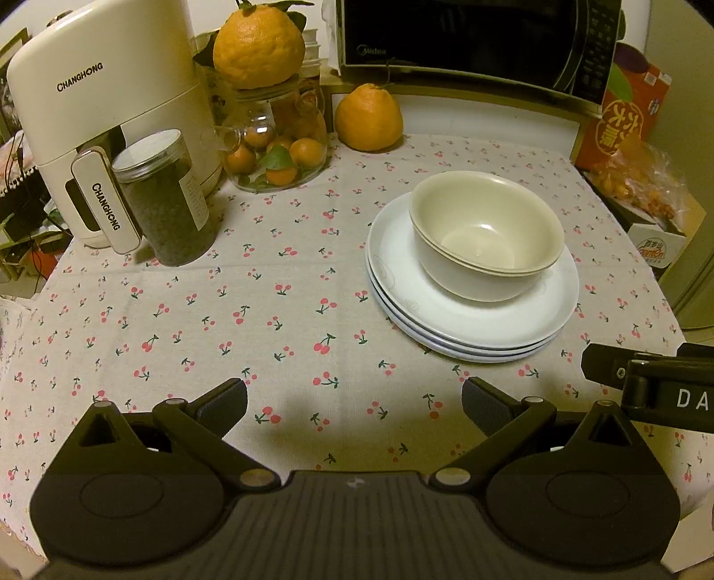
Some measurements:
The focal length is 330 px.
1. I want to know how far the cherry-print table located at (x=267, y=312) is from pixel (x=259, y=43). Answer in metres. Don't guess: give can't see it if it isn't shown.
0.250 m
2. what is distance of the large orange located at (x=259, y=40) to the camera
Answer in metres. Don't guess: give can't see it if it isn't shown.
0.225 m
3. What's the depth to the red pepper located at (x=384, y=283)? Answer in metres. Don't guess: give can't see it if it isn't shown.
can't see it
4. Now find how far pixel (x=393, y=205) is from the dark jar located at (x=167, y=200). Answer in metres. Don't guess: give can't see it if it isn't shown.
0.198 m
